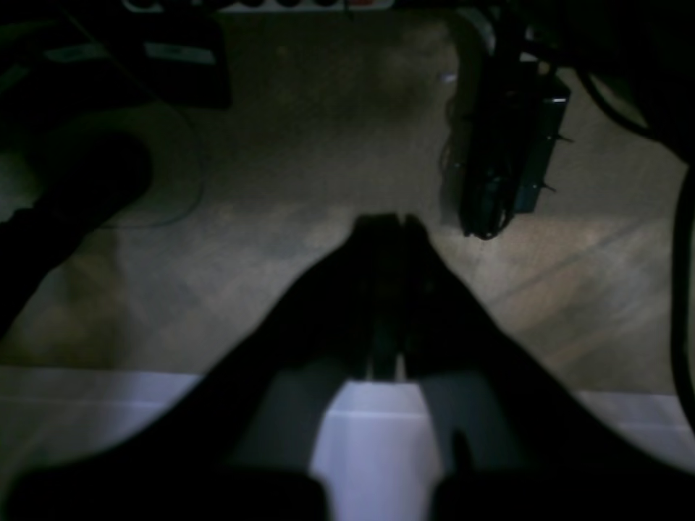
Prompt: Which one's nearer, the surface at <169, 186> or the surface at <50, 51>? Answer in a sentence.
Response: Depth-wise, of the surface at <169, 186> and the surface at <50, 51>, the nearer is the surface at <50, 51>.

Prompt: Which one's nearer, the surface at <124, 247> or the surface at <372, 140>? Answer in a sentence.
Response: Depth-wise, of the surface at <124, 247> and the surface at <372, 140>, the nearer is the surface at <372, 140>.

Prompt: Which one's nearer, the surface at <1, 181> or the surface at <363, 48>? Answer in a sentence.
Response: Depth-wise, of the surface at <1, 181> and the surface at <363, 48>, the nearer is the surface at <363, 48>.

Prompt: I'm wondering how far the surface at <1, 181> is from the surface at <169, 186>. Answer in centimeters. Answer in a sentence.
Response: The real-world distance between the surface at <169, 186> and the surface at <1, 181> is approximately 31.6 cm.

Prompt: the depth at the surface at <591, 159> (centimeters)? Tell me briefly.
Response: The depth of the surface at <591, 159> is 63.7 cm.

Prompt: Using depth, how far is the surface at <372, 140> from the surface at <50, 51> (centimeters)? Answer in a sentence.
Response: Between the surface at <372, 140> and the surface at <50, 51>, the distance is 47.2 cm.

